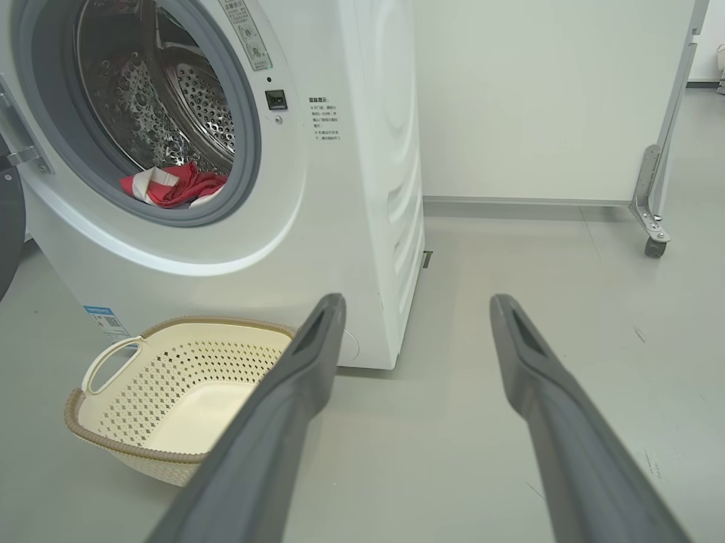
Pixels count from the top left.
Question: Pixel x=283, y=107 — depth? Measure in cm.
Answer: about 44.2 cm

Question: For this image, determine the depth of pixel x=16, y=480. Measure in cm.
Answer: about 58.9 cm

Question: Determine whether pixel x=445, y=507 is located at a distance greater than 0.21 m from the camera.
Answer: yes

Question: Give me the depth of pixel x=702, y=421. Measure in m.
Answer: about 0.503 m

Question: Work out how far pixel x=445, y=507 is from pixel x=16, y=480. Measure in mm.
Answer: about 660 mm

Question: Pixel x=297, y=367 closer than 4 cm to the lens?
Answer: no

